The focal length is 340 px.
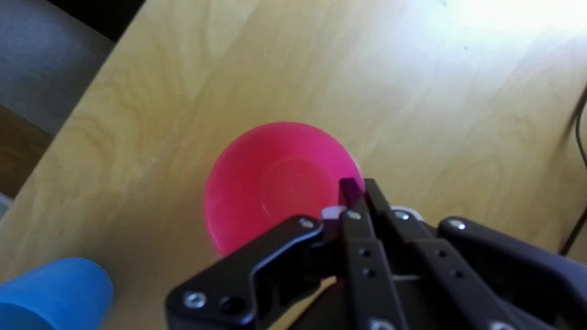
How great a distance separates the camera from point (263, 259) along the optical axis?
0.100 meters

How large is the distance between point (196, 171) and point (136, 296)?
0.368 ft

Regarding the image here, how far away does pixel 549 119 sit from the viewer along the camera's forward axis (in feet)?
0.958

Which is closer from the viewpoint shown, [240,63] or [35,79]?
[240,63]

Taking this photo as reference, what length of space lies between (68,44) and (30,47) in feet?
0.350

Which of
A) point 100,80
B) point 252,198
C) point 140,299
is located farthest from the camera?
point 140,299

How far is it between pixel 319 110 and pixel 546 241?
23.7 cm

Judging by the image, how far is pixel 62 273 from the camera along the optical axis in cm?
22.1

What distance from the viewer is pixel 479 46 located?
0.279 m

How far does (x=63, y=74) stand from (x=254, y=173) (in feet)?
3.713

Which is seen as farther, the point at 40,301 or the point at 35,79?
the point at 35,79

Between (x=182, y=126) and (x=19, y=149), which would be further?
(x=19, y=149)

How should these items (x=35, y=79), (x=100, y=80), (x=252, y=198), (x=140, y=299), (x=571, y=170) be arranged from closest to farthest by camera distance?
1. (x=252, y=198)
2. (x=100, y=80)
3. (x=140, y=299)
4. (x=571, y=170)
5. (x=35, y=79)

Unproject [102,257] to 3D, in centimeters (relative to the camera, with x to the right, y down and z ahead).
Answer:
(-15.1, 7.1, 26.2)

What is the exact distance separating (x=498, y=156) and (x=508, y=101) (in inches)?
1.89

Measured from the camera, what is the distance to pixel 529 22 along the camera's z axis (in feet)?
0.924

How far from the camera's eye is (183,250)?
0.269 m

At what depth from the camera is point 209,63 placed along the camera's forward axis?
0.838 ft

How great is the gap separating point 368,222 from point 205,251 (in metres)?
0.185

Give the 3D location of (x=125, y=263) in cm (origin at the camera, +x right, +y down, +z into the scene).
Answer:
(-13.4, 7.6, 26.5)

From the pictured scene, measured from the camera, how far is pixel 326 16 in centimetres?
26.2

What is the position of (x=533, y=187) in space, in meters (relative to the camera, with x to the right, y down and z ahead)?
(0.208, 0.019, 0.297)

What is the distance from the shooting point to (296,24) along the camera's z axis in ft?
0.852
